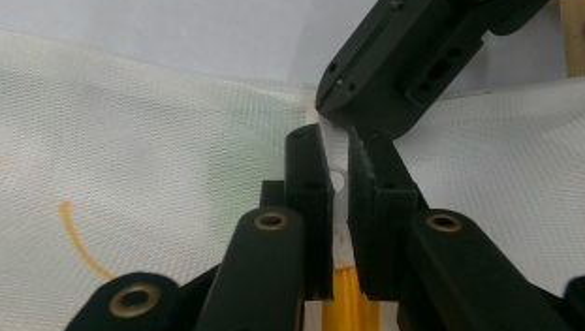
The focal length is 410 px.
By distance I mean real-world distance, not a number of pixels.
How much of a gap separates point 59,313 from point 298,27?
105mm

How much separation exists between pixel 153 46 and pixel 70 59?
2.4 centimetres

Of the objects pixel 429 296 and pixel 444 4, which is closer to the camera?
pixel 429 296

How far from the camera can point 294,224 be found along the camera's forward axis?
69 millimetres

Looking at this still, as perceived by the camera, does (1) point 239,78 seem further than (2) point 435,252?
Yes

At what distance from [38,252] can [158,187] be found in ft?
0.101

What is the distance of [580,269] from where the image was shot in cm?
9.8

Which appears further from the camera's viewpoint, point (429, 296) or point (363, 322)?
point (363, 322)

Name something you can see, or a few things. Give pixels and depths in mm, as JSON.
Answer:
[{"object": "yellow zipper tape", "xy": [350, 320], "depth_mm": 87}]

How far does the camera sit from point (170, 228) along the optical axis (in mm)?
103

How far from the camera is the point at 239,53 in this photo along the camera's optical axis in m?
0.128

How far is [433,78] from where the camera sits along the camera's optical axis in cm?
9.8

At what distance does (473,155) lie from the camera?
108 millimetres

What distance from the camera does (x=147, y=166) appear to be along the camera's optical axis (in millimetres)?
109

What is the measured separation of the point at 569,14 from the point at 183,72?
14.3cm

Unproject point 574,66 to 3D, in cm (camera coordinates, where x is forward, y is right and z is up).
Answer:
(13.5, 9.6, 3.4)

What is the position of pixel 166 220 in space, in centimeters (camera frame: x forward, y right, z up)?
(10.3, -3.2, -1.4)

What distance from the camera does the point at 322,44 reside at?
133 mm
